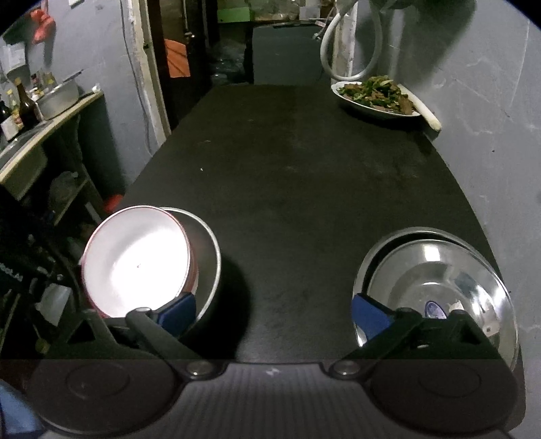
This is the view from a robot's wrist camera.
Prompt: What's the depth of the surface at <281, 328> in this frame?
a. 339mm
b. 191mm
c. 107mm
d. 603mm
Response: b. 191mm

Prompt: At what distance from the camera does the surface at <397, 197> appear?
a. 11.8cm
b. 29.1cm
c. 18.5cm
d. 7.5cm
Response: b. 29.1cm

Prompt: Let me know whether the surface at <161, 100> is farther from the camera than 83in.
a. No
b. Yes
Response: a. No

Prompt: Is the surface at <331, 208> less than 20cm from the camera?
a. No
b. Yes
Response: a. No

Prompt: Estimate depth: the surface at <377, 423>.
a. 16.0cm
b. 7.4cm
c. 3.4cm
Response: c. 3.4cm

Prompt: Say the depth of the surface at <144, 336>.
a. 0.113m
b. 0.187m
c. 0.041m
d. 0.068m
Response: d. 0.068m

